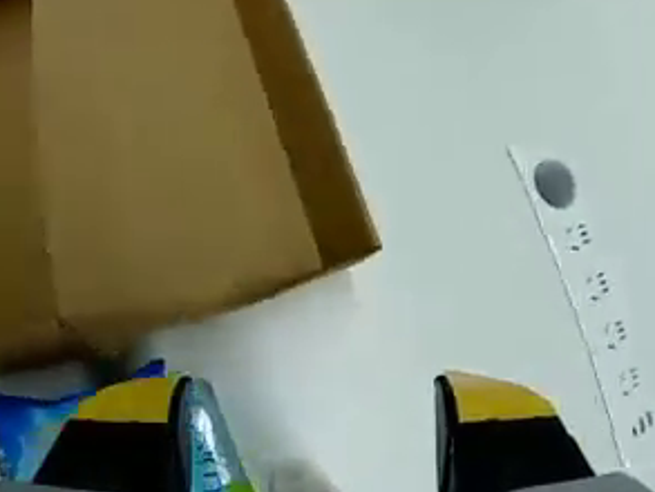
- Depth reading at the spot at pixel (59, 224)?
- It's 17.7 cm away.
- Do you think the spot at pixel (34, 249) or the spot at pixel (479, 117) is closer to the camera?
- The spot at pixel (34, 249), by the look of it.
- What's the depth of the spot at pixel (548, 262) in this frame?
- Maybe 31.6 cm.
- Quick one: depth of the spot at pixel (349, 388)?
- It's roughly 27.0 cm from the lens.
